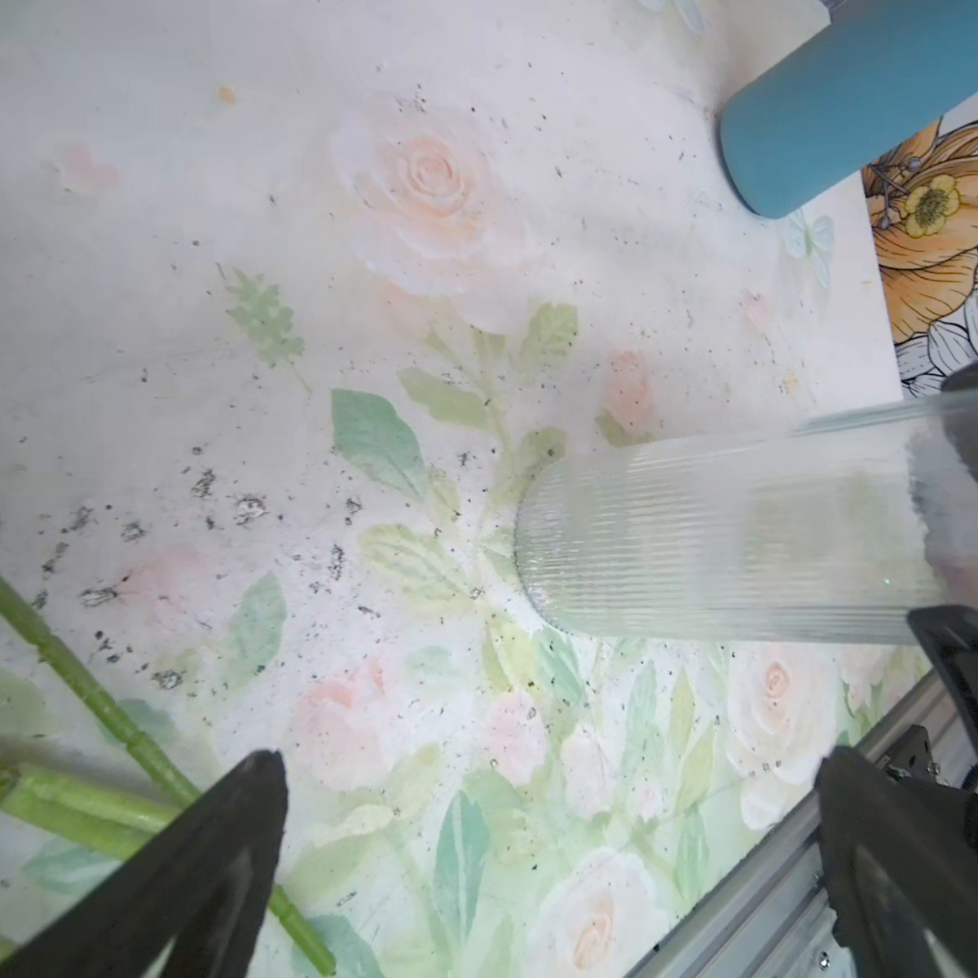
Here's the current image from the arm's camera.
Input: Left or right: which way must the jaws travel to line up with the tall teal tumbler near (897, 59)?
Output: Right
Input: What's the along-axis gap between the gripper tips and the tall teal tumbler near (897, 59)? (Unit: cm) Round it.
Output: 35 centimeters
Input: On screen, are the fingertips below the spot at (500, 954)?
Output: No
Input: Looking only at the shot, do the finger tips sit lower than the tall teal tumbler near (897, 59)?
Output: Yes
